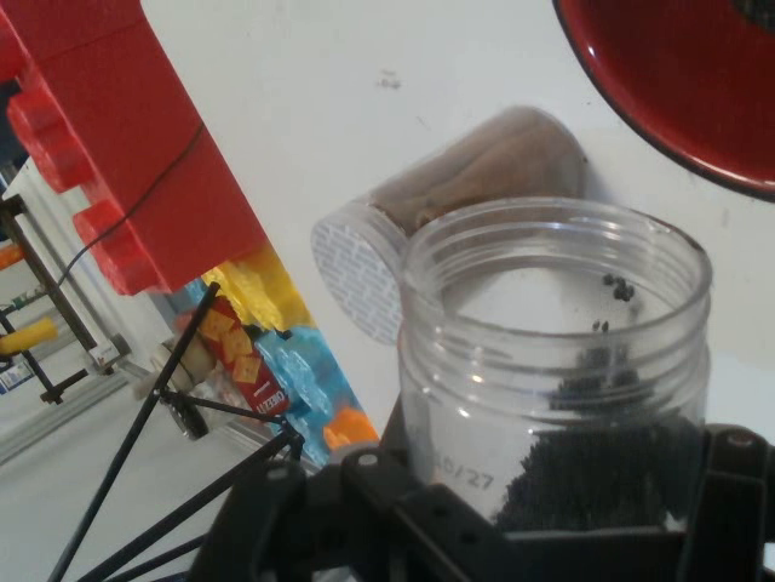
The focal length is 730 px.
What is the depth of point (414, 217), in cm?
30.2
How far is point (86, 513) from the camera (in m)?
0.983
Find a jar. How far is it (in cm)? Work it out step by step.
Position in the image: (521, 154)
Edges: (335, 299), (558, 121)
Size in pixels = √((558 - 335)² + (299 - 121)²) = 285 px
Real size ≈ 13.0 cm
Depth = focal length · real size / size in pixels = 730 · 13.0 / 285 = 33.3 cm
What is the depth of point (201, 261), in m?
0.887
